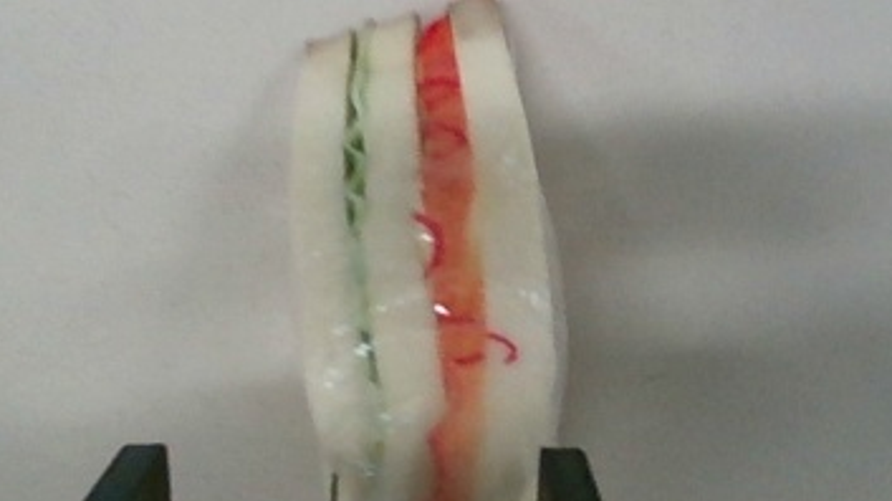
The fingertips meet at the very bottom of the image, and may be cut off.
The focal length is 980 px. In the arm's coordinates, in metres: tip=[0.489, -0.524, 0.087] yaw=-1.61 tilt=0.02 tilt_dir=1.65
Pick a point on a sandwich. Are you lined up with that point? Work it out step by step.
Sandwich: at (418, 365)
Where the gripper would land: (365, 448)
Gap right in the picture ≈ 0.009 m
Gap up in the picture ≈ 0.014 m
Picture right, in the arm's axes = (cos(yaw), sin(yaw)) = (cos(-1.61), sin(-1.61)) = (-0.039, -0.999)
Picture up, in the arm's axes = (-sin(yaw), cos(yaw)) = (0.999, -0.039)
Move = gap right × picture right + gap up × picture up = 0.009 × (-0.039, -0.999) + 0.014 × (0.999, -0.039) = (0.014, -0.010) m
Target = tip + move = (0.489, -0.524) + (0.014, -0.010) = (0.503, -0.534) m
Length of the move = √(0.014² + (-0.010)²) = 0.017 m
Lined up (within 0.02 m)? 0.017 < 0.02, so yes
